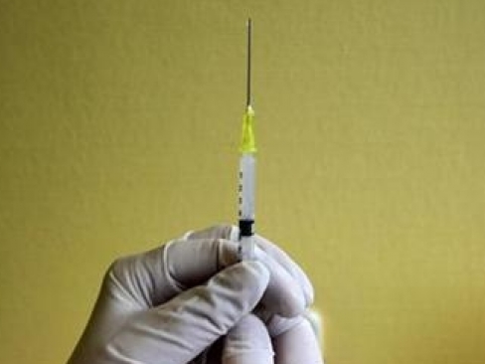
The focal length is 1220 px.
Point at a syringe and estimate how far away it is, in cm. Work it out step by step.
Location: (246, 160)
Edge pixels: (244, 260), (248, 19)
Size in the image = √((248 - 244)² + (260 - 19)²) = 241 px
Actual size ≈ 11.0 cm
Depth = focal length × actual size / size in the image = 1220 × 11.0 / 241 = 55.7 cm
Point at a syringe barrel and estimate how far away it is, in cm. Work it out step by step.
Location: (246, 186)
Edge pixels: (246, 219), (247, 153)
Size in the image = √((247 - 246)² + (219 - 153)²) = 66 px
Actual size ≈ 3.0 cm
Depth = focal length × actual size / size in the image = 1220 × 3.0 / 66 = 55.5 cm
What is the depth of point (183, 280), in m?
0.607
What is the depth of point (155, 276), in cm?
60.1
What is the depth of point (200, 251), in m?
0.605
